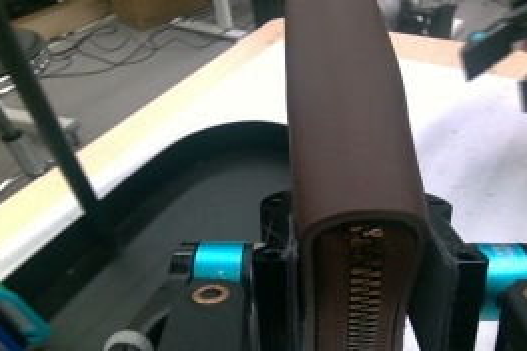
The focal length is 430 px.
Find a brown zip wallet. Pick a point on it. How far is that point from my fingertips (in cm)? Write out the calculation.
Where the fingertips would meet: at (350, 252), depth ≈ 11.4 cm
Brown zip wallet: at (350, 164), depth ≈ 8.5 cm
Forward = object depth - fingertip depth = 8.5 - 11.4 = -2.9 cm
Right of the fingertips ≈ -0.2 cm
Down from the fingertips ≈ -1.9 cm
Straight-line distance = sqrt(forward^2 + right^2 + down^2) = sqrt((-2.9)^2 + (-0.2)^2 + (-1.9)^2) = 3.5 cm
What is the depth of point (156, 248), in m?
0.31
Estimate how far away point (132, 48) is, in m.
2.09
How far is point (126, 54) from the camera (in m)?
2.04
